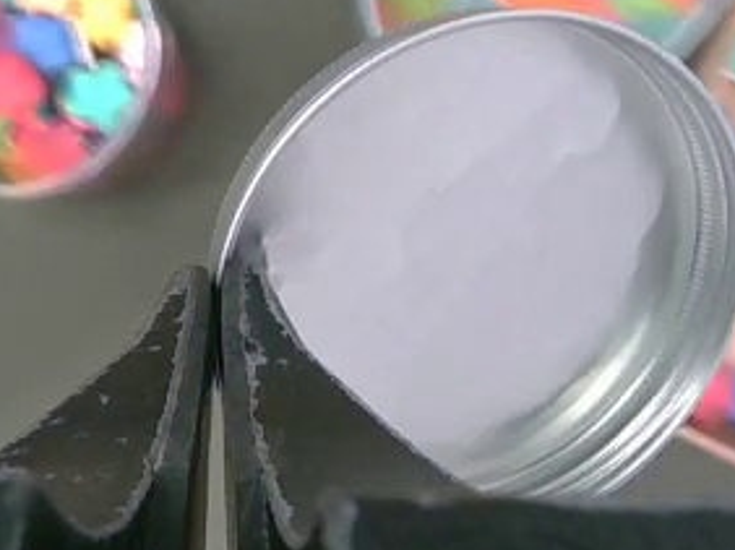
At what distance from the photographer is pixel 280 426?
9.0 cm

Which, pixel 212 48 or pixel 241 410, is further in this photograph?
pixel 212 48

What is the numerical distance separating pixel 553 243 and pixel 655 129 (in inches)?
0.92

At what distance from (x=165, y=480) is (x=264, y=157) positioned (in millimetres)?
73

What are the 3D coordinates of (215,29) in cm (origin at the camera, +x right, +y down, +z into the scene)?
(-5.6, -9.1, 36.9)

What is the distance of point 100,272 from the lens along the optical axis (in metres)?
0.37

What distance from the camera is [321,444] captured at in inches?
3.39

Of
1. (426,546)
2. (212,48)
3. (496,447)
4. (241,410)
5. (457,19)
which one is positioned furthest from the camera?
(212,48)

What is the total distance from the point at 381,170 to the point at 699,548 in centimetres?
11.7

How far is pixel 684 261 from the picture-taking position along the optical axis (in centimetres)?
17.1

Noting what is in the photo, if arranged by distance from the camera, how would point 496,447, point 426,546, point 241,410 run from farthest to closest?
point 496,447 > point 241,410 > point 426,546

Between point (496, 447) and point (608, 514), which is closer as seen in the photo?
point (608, 514)

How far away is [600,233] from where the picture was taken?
164 millimetres

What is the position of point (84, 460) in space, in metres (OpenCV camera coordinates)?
(-0.022, 0.014, 0.080)

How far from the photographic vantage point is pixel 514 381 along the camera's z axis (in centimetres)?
16.9

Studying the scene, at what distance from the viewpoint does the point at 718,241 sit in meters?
0.17

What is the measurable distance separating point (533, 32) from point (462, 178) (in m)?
0.02

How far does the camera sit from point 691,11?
0.35m

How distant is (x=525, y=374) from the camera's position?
16.9 centimetres

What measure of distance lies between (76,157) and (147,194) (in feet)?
0.14

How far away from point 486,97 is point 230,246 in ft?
0.14

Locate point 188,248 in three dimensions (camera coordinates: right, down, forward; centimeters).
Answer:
(-6.6, -1.0, 37.4)
